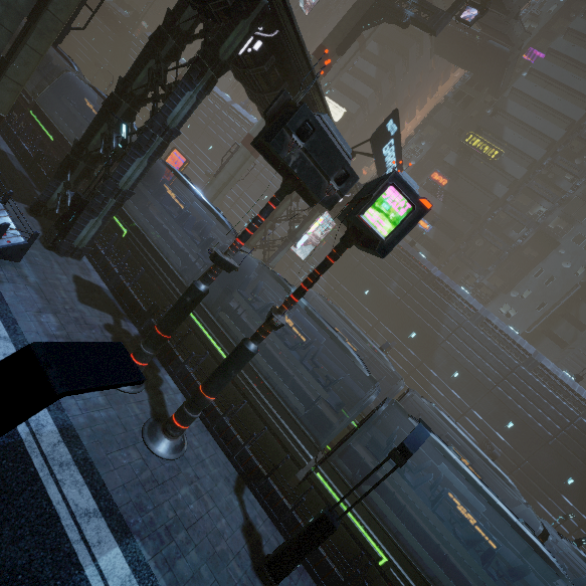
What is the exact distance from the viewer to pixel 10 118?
1771 centimetres

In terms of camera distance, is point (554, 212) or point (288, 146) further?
point (554, 212)

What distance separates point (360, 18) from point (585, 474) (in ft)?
141

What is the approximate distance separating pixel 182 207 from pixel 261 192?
1127 inches

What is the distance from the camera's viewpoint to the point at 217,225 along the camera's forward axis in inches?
1721

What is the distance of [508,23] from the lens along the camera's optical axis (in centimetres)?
3185

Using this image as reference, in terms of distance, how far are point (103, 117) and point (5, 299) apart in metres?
8.03

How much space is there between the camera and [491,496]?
9841mm

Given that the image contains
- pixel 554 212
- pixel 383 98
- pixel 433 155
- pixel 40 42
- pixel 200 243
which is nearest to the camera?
pixel 200 243

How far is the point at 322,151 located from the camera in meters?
8.43

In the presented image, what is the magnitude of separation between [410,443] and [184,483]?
6053 mm

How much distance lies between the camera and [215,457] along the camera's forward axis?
1019 cm

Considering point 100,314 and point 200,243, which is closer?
point 100,314

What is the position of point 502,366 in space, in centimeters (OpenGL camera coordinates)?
(1974, -694, -2955)

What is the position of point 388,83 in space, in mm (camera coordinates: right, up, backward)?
(15335, 33263, -51915)

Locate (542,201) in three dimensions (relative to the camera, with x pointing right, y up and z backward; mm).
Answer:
(32359, 11806, -41133)

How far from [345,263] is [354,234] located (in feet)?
95.6

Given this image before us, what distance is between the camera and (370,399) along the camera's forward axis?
1091cm

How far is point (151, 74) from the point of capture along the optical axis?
1227 cm

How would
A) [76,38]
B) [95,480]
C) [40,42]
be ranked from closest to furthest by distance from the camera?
[95,480] → [40,42] → [76,38]

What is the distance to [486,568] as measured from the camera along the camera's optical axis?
9.15 metres

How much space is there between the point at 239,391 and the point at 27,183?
14191mm

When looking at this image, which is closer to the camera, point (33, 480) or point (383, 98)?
point (33, 480)
